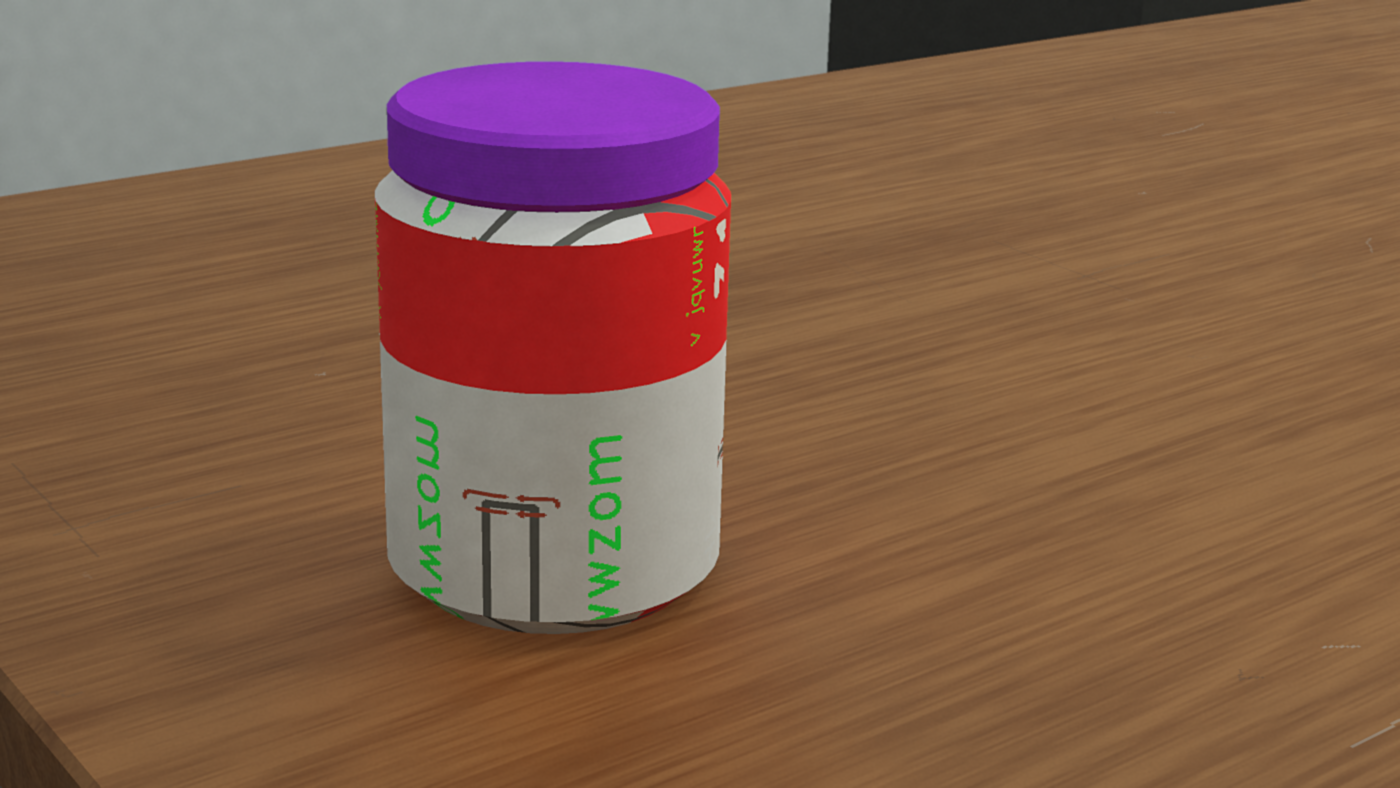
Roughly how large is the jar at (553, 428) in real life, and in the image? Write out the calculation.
Real size ≈ 12.0 cm
Edges: (553, 61), (553, 633)
Apparent size = 633 − 61 = 572 px
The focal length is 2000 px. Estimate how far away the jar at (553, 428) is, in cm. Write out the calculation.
Depth = focal length × real size ÷ apparent size = 2000 × 12.0 ÷ 572 = 42.0 cm
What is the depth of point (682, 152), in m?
0.386
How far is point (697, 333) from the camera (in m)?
0.400
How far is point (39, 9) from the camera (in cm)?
331.5
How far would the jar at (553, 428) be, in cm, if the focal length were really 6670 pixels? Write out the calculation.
Depth = focal length × real size ÷ apparent size = 6670 × 12.0 ÷ 572 = 139.9 cm
